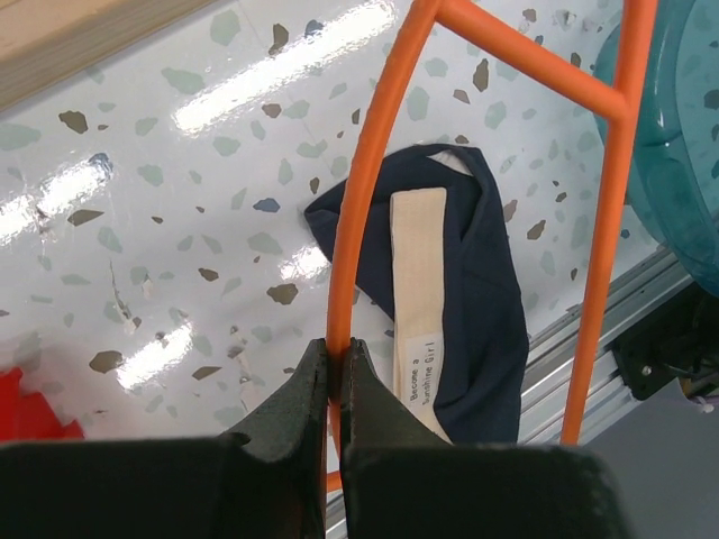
the spot at pixel (697, 459)–the spot at pixel (439, 139) distance (mm): 430
distance camera to the spot at pixel (325, 321) (mm): 303
the spot at pixel (511, 432) distance from viewpoint (mm): 337
which farther the spot at pixel (346, 28) vs the spot at pixel (697, 459): spot at pixel (697, 459)
sensor-to-spot at pixel (420, 311) distance (mm): 294
distance from the spot at pixel (420, 311) to the spot at pixel (346, 28) (mm): 183
lens-to-spot at pixel (30, 350) distance (mm): 256
